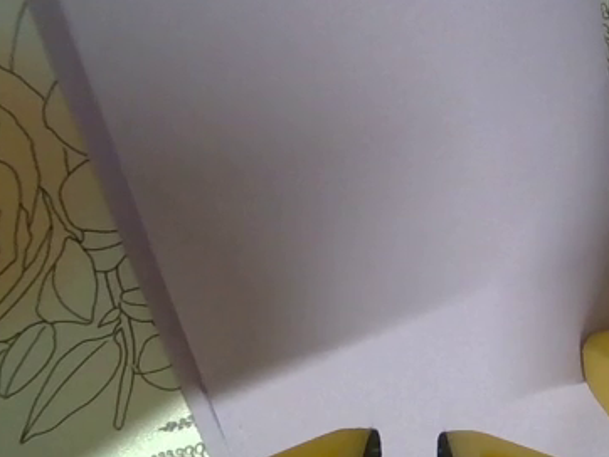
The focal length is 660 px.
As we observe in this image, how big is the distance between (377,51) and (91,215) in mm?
49

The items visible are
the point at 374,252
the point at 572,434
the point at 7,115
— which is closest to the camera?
the point at 7,115

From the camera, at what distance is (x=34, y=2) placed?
8.9cm

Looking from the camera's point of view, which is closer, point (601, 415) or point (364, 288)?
point (364, 288)

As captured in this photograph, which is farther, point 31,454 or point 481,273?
point 481,273

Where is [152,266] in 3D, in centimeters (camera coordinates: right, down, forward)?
(-2.2, 0.6, 10.1)

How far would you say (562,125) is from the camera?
0.118 metres

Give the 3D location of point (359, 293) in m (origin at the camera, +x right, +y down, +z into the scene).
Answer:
(0.010, 0.011, 0.113)

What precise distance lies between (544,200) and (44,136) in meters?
0.086

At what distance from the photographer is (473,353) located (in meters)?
0.126

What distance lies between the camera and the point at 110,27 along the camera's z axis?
0.092m

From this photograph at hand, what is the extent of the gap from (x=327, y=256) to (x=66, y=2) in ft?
0.173

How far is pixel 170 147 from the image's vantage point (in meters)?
0.098

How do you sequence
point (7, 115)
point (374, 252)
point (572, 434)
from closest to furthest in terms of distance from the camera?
point (7, 115) < point (374, 252) < point (572, 434)

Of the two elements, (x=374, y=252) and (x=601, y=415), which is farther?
(x=601, y=415)

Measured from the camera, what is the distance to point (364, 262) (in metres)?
0.112

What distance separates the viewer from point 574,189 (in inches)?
4.86

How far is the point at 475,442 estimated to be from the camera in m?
0.081

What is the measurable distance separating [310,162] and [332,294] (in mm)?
23

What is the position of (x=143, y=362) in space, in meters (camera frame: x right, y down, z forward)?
(-0.024, 0.020, 0.104)

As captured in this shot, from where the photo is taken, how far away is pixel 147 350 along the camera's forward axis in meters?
0.104

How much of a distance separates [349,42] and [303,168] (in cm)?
2.1

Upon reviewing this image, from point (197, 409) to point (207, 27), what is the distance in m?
0.059
